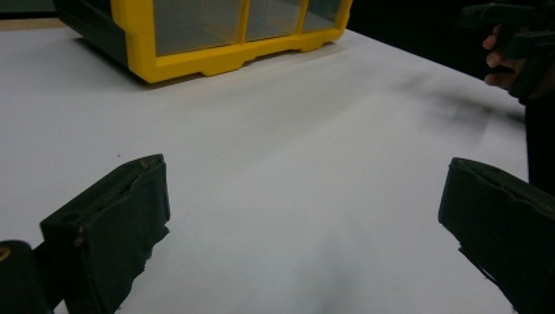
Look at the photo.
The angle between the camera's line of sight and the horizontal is 38 deg.
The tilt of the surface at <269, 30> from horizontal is 90 deg.
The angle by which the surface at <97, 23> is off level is 88 deg.
